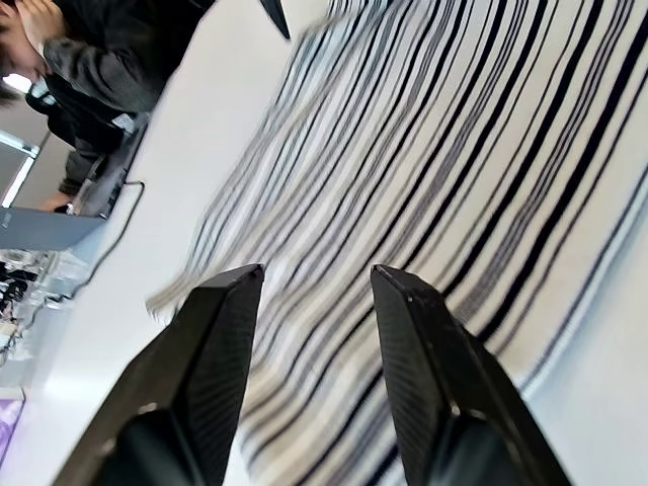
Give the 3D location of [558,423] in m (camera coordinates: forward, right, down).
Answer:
(0.095, 0.072, 0.050)

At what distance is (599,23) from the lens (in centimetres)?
13.2

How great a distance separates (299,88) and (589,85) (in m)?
0.24

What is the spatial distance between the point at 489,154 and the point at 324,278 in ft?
0.35

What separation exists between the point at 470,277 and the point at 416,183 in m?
0.06

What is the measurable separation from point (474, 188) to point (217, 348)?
0.13m

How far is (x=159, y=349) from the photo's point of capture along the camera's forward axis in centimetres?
6.0

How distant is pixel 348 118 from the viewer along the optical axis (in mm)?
232

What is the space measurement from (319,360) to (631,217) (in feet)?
0.44

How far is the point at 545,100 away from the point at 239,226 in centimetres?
22.8

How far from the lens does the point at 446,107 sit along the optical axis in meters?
0.17

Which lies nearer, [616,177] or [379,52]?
[616,177]

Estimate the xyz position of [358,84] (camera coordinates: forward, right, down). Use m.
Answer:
(0.241, 0.026, -0.139)

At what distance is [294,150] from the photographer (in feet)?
0.87

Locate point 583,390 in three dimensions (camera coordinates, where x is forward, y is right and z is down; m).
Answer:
(0.094, 0.079, 0.040)

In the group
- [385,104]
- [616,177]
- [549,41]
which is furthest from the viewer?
[385,104]

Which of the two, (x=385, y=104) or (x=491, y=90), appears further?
(x=385, y=104)

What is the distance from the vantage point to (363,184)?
0.637 feet

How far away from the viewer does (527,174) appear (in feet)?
0.42

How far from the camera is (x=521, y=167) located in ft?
0.43

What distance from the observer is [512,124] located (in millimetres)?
142

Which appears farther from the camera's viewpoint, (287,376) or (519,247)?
(287,376)

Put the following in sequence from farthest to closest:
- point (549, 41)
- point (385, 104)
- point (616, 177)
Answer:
point (385, 104) > point (549, 41) > point (616, 177)
